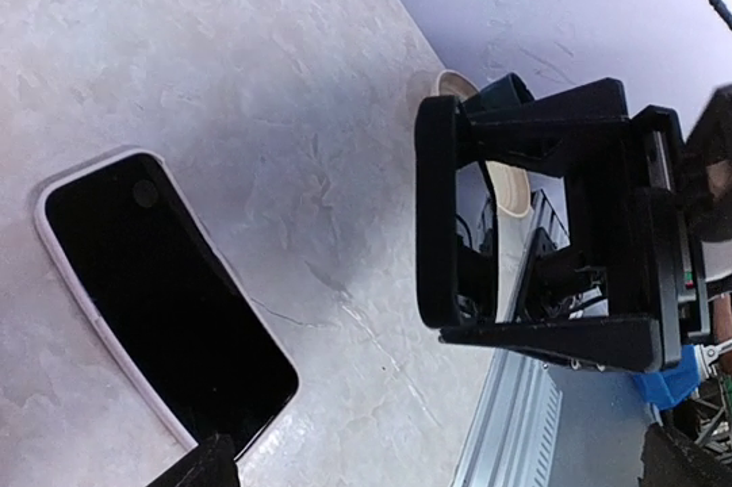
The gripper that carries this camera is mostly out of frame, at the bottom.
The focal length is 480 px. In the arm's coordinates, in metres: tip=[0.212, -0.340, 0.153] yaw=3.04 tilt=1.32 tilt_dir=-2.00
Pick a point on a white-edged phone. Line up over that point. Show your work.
White-edged phone: pixel (163, 307)
Where the gripper would land: (173, 485)
Error right in the picture ≈ -0.028 m
Error up in the picture ≈ 0.072 m
Picture right, in the arm's axes = (cos(yaw), sin(yaw)) = (cos(3.04), sin(3.04)) = (-0.995, 0.101)
Picture up, in the arm's axes = (-sin(yaw), cos(yaw)) = (-0.101, -0.995)
Move = error right × picture right + error up × picture up = -0.028 × (-0.995, 0.101) + 0.072 × (-0.101, -0.995) = (0.021, -0.074) m
Target = tip + move = (0.212, -0.340) + (0.021, -0.074) = (0.233, -0.414) m
Distance to move = √(0.021² + (-0.074)²) = 0.077 m
Lined up already (within 0.02 m)? 0.077 ≥ 0.02, so no
